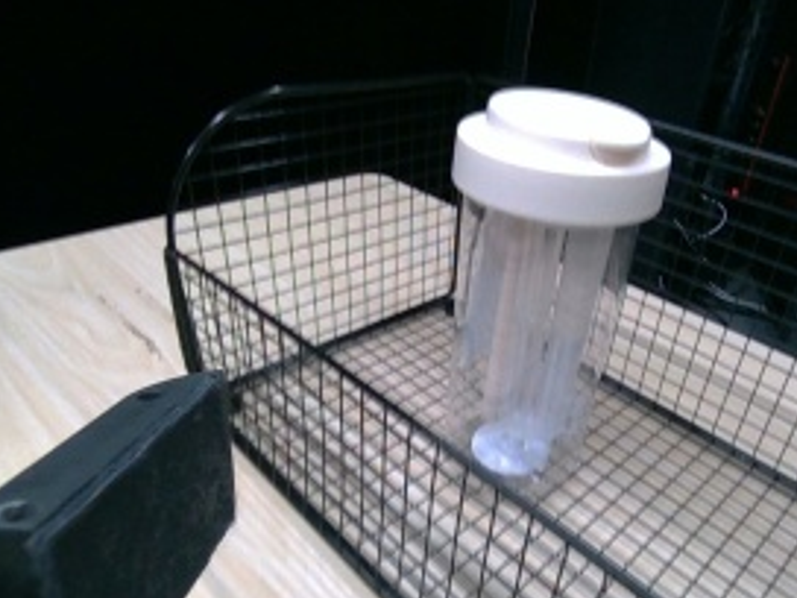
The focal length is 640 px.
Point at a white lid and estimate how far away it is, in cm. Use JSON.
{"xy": [561, 162], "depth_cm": 22.4}
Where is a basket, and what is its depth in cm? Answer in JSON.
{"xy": [690, 573], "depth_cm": 29.4}
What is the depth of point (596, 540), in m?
0.305
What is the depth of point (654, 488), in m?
0.338
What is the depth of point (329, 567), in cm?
28.2
